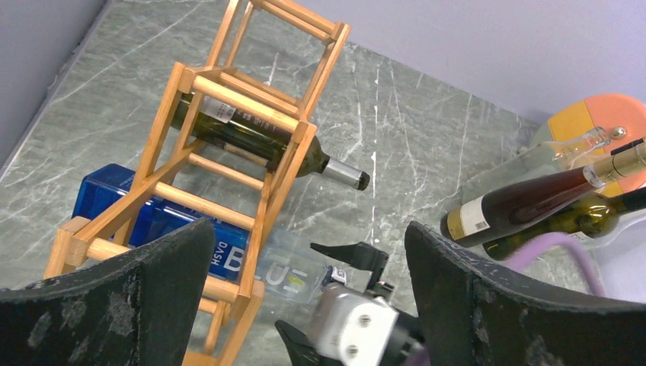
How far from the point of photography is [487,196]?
532 millimetres

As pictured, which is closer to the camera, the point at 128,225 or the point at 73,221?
the point at 73,221

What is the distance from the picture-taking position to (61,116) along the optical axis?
1.449 ft

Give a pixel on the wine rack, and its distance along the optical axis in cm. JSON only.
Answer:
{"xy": [240, 99], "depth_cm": 28.6}

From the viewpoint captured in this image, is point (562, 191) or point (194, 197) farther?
point (562, 191)

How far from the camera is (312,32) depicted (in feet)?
1.407

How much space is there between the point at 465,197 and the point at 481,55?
338 mm

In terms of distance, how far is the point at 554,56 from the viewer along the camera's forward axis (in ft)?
2.387

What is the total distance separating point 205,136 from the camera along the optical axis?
0.425 metres

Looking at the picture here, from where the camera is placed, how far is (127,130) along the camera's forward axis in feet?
1.536

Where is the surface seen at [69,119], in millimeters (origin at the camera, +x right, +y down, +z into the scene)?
(-344, -90, 444)

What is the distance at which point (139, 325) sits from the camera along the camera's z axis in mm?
84

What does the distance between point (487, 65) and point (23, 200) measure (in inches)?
34.96

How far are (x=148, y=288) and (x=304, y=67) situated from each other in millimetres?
617

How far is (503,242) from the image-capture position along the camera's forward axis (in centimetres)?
60.4

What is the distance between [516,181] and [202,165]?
0.538 meters

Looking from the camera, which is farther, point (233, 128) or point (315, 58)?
point (315, 58)

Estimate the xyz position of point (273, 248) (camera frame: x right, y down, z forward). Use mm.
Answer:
(-55, 72, 376)
